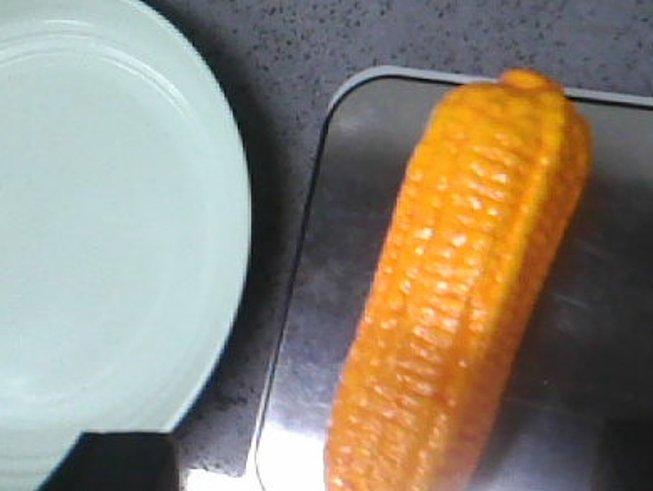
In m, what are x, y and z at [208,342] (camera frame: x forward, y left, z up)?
(0.277, 0.039, -0.032)

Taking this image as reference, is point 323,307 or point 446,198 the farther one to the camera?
point 323,307

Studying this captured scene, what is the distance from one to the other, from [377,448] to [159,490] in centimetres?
11.7

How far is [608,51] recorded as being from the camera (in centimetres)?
27.9

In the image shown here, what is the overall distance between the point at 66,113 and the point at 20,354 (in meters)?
0.10

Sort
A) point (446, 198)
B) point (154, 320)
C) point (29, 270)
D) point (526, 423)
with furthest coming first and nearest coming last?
point (29, 270) → point (154, 320) → point (526, 423) → point (446, 198)

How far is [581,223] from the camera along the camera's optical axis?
0.24 metres

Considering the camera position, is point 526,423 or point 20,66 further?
point 20,66

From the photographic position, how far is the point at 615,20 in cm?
28.0

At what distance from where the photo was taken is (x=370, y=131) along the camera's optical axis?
259mm

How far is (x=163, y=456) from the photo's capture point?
0.331 feet

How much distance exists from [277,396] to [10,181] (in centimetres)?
15.4

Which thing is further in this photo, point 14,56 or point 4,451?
point 14,56

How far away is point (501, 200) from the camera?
7.97 inches

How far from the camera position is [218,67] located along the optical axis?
32.1 cm

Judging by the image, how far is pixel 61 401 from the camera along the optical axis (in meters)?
0.31

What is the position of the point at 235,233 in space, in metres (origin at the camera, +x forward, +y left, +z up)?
(0.280, 0.031, 0.004)

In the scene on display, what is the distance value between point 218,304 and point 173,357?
30mm

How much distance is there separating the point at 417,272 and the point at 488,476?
0.221 ft

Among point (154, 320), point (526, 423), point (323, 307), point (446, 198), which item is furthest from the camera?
point (154, 320)

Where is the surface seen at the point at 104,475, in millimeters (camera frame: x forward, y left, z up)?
(96, 25, -26)

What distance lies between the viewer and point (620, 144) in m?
0.24

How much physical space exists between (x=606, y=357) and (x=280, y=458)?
101 millimetres
